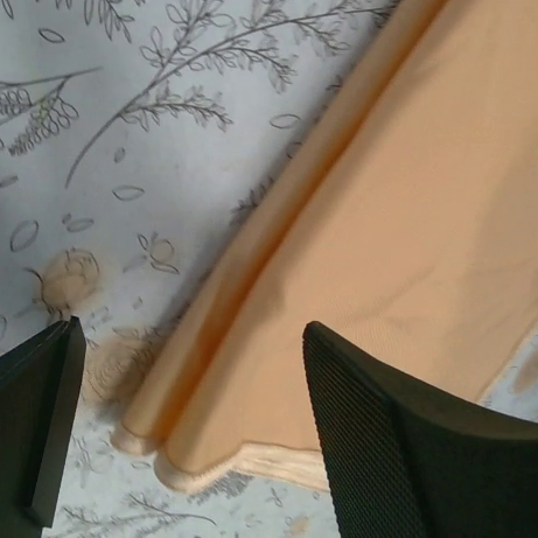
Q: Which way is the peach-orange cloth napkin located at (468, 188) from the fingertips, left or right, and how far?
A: right by 4.6 inches
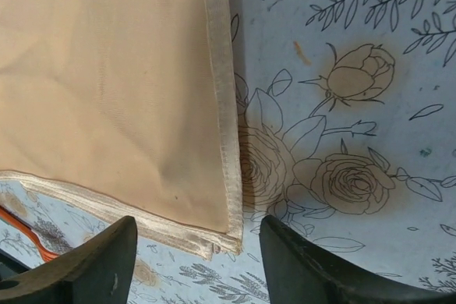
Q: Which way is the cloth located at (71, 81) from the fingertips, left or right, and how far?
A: left by 2.5 inches
